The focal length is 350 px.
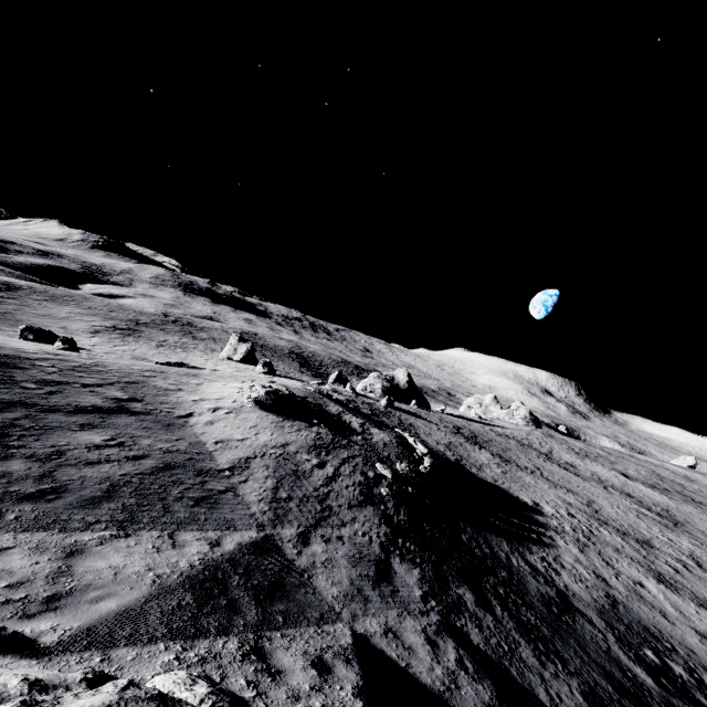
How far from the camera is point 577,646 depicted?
11.8 metres

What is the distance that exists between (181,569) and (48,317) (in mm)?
61005

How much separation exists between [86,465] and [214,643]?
710 centimetres

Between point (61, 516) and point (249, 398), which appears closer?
point (61, 516)

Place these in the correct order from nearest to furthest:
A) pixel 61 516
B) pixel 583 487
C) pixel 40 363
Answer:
pixel 61 516 < pixel 40 363 < pixel 583 487

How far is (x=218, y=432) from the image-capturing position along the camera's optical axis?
1641 centimetres

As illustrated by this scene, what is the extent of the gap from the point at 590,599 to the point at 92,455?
830 inches

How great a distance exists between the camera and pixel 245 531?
409 inches

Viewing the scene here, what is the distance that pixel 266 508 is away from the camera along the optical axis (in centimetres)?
1209

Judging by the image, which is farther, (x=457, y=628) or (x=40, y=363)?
(x=40, y=363)

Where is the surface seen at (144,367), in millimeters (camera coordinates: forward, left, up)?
(24875, 14731, -972)

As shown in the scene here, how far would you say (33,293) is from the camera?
61.0 meters

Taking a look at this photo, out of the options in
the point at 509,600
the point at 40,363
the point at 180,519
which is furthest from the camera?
the point at 40,363

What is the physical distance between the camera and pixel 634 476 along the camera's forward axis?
6091 cm

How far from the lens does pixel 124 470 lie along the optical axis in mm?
10516

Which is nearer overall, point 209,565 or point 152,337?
point 209,565

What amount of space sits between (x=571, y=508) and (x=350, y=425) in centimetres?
2086

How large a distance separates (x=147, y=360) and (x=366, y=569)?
110 ft

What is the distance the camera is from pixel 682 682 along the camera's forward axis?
40.7 feet

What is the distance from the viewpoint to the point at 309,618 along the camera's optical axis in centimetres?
771

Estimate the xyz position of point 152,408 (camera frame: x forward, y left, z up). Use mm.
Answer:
(16531, 9376, -2557)

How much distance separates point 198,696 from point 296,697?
2254mm

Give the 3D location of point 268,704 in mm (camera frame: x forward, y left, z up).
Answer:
(4473, 1069, -4438)
